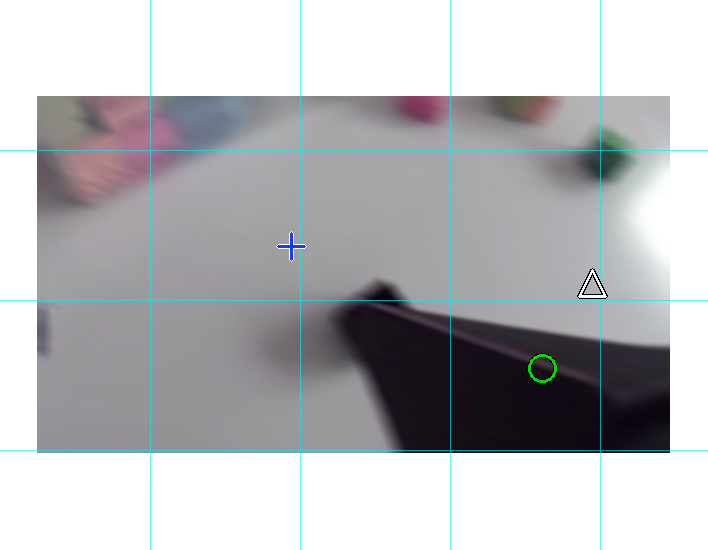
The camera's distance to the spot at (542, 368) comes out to 2.5 in.
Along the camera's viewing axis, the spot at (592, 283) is 13.8 in out.
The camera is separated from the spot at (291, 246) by 12.0 in.
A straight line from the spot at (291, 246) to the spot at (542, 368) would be 9.9 in long.
